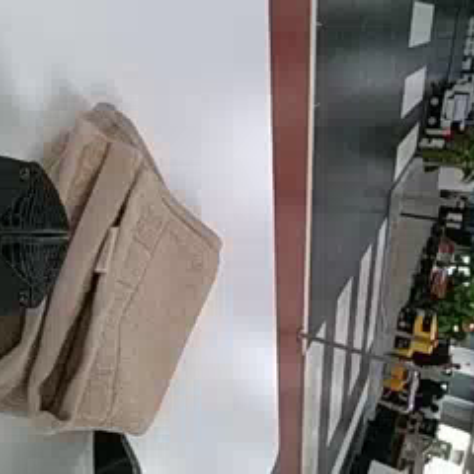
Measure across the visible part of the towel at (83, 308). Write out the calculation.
Physical size ~ 18.0 cm
Edges: (5, 411), (170, 194)
Apparent size = sqrt((170 - 5)**2 + (411 - 194)**2) = 273 px
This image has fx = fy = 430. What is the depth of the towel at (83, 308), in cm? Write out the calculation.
Distance = focal length * physical size / apparent size = 430 * 18.0 / 273 = 28.4 cm
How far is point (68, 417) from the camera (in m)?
0.27
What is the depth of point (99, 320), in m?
0.28
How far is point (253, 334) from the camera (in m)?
0.60
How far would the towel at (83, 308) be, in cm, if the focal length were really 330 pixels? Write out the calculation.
Distance = focal length * physical size / apparent size = 330 * 18.0 / 273 = 21.8 cm
